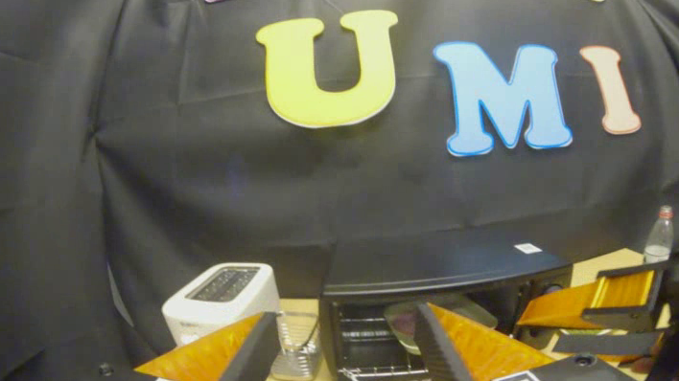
1. Which is closer to the camera if you compare the white toaster at column 217, row 299 and the electric oven at column 442, row 285?
A) the electric oven B) the white toaster
A) the electric oven
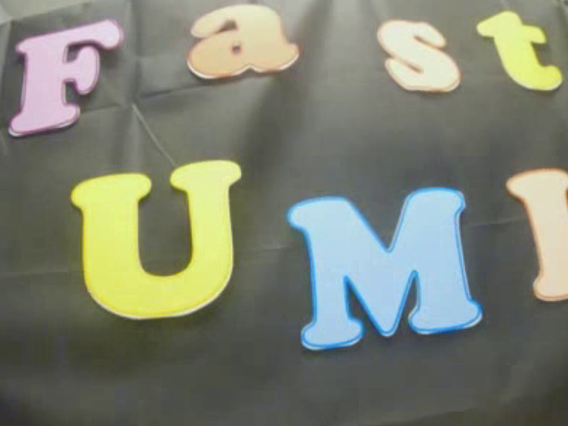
2. Which is closer to the camera if you compare pixel column 244, row 422 and pixel column 362, row 274?
A) pixel column 244, row 422 B) pixel column 362, row 274
A) pixel column 244, row 422
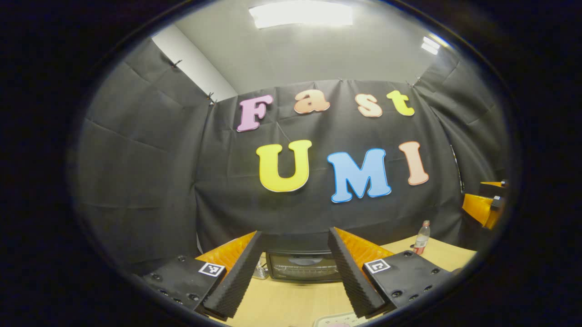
3. Which is closer to the camera if you compare the oven at column 303, row 267 and pixel column 200, row 170?
A) the oven at column 303, row 267 B) pixel column 200, row 170
A) the oven at column 303, row 267
